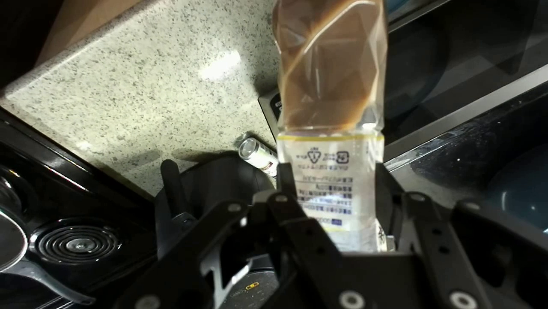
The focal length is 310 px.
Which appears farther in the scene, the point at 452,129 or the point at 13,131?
the point at 13,131

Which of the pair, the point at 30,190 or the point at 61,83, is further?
the point at 30,190

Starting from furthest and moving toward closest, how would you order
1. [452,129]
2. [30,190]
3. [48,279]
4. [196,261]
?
1. [48,279]
2. [30,190]
3. [452,129]
4. [196,261]

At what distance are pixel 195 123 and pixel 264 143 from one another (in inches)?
6.48

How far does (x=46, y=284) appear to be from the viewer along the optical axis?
640mm

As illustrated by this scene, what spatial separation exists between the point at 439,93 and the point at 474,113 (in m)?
0.061

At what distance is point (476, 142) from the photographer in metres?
0.453

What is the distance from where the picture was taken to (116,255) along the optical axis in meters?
0.757

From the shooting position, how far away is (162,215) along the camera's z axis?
66.6cm

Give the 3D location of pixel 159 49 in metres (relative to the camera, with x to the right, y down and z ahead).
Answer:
(-0.189, -0.171, 0.511)

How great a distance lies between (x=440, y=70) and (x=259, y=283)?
0.454 metres

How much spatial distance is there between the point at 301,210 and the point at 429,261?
47 millimetres

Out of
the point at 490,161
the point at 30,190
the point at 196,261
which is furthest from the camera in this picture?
the point at 30,190

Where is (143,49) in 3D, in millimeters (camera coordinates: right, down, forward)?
(-212, -169, 505)

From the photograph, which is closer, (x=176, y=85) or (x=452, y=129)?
(x=452, y=129)

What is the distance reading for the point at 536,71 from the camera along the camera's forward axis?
408 millimetres

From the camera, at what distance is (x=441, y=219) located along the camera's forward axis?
0.109 metres

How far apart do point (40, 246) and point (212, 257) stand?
757 mm

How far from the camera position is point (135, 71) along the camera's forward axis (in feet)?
1.727

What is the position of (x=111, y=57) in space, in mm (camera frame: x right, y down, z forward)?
(-262, -156, 502)

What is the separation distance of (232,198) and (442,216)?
51.1 cm

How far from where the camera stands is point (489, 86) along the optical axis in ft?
1.392

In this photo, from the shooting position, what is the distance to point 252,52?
0.555 m
